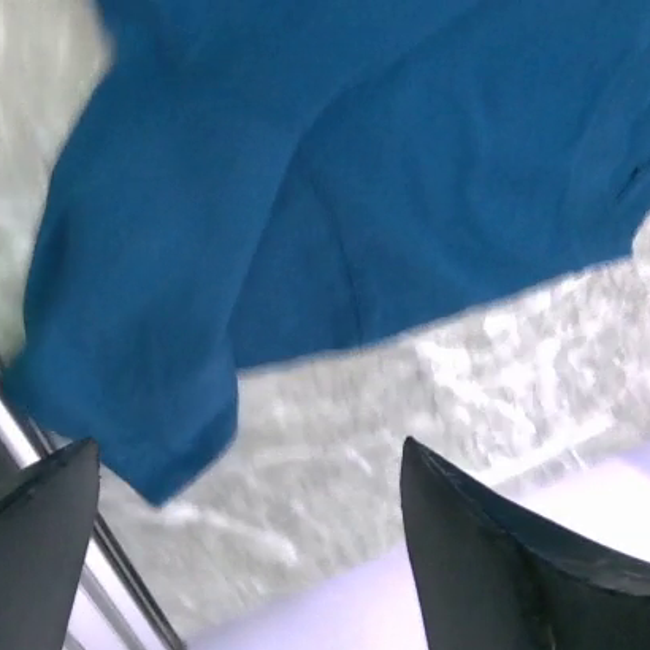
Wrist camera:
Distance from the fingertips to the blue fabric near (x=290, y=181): 12.1 cm.
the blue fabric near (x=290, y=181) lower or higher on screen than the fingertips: Higher.
